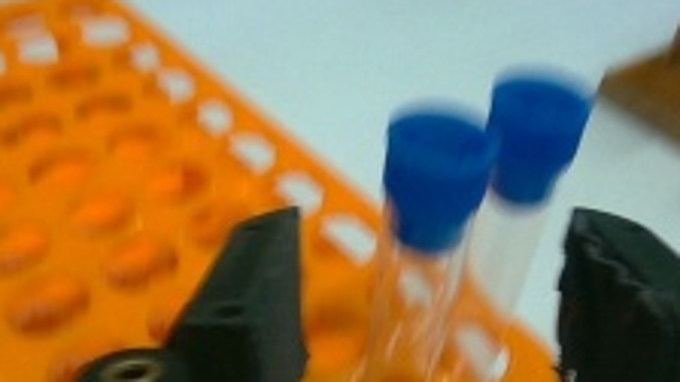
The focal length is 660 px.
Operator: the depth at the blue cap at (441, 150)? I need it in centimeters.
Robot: Roughly 9.4 centimeters.
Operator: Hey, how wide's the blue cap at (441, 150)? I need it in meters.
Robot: Best guess: 0.015 meters.
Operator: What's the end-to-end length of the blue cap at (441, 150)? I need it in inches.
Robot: It's about 0.8 inches long.
